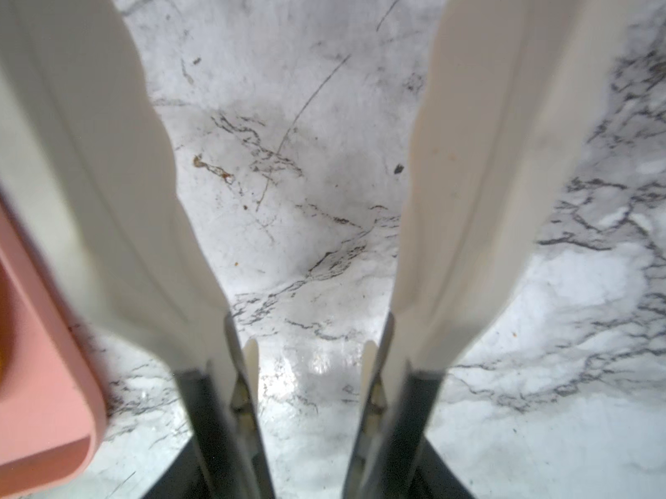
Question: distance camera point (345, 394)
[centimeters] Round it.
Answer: 14 cm.

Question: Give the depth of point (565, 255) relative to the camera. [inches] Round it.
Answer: 5 in.

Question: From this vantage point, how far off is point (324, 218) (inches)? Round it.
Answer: 5 in.

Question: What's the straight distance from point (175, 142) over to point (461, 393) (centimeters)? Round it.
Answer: 17 cm.

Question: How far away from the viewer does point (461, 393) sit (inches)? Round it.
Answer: 5 in.

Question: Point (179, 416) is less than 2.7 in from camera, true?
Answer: No.

